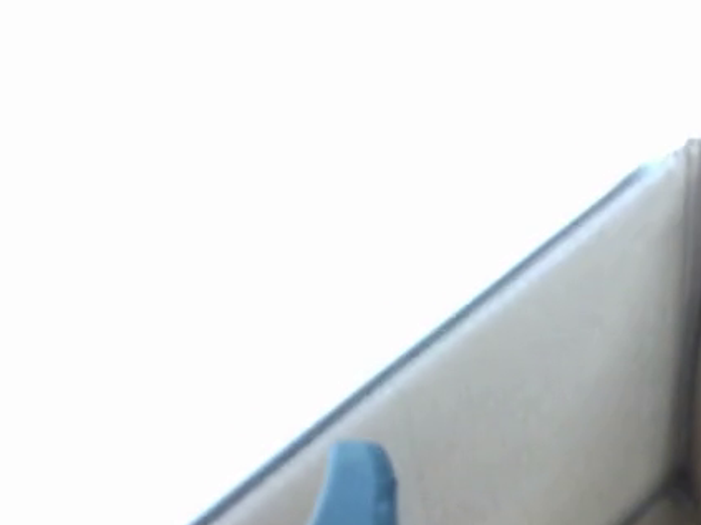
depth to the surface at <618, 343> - 41.3 centimeters
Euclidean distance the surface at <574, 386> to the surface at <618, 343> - 2.7 centimeters
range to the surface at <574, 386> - 40.3 centimeters
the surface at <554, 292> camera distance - 36.2 centimeters
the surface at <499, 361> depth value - 35.7 centimeters
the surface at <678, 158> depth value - 38.3 centimeters
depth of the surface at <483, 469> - 38.1 centimeters
